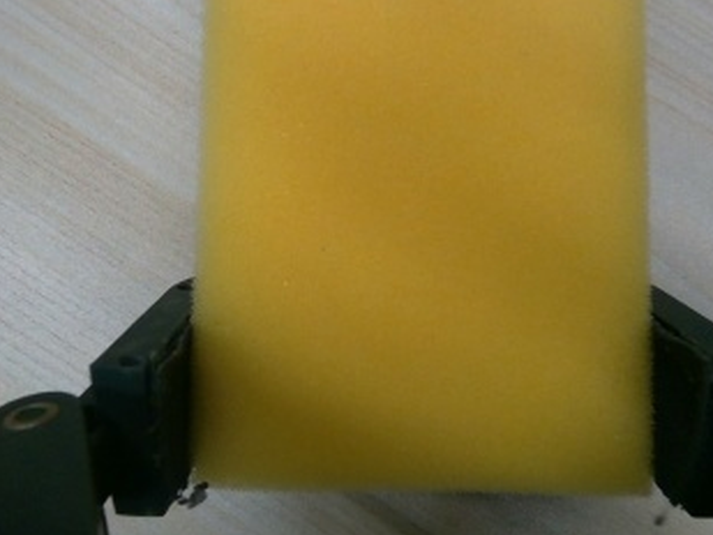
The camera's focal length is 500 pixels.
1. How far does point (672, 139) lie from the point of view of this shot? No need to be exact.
Approximately 0.11m
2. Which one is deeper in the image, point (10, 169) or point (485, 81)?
Point (10, 169)
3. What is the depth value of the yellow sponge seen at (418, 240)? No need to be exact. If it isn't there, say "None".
Approximately 0.07m
